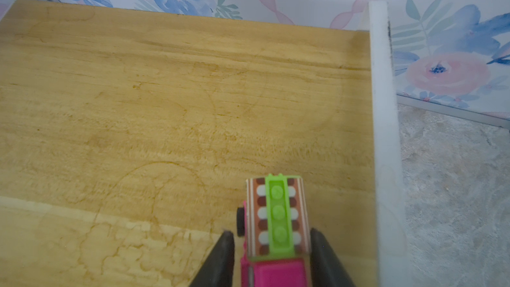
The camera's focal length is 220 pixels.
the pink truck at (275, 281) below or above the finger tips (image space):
below
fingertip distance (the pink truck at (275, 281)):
0.014 m
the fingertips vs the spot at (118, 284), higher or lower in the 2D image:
higher
